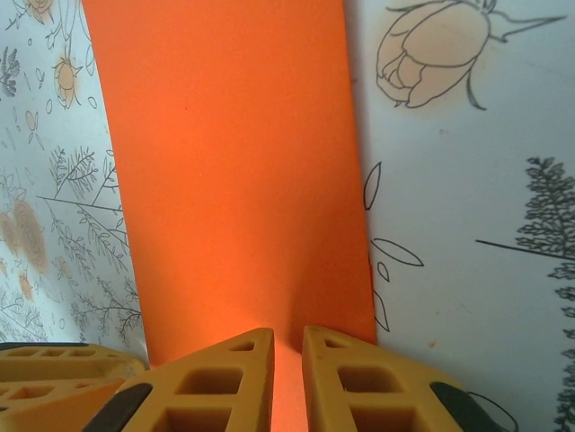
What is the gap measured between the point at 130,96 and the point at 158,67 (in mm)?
18

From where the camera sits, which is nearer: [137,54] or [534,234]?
[534,234]

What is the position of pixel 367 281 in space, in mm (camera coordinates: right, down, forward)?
(18, 15, 78)

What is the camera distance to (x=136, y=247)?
5.35 inches

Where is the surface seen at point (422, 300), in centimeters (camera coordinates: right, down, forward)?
(2.7, 1.7, 7.2)

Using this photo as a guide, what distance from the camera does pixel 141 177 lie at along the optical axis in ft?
0.40

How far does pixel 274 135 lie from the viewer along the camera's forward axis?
0.275ft

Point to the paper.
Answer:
(234, 180)

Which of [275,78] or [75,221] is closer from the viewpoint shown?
[275,78]

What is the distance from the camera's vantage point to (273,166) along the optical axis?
0.09 meters

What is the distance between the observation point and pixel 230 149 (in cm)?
9.3

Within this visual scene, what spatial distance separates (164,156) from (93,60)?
4.8cm

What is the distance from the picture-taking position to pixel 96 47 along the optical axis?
12.0cm

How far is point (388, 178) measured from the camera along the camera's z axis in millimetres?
70

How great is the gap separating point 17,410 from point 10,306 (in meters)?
0.24

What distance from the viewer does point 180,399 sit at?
0.198ft

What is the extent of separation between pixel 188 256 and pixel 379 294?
65mm

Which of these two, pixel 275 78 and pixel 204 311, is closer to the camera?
pixel 275 78
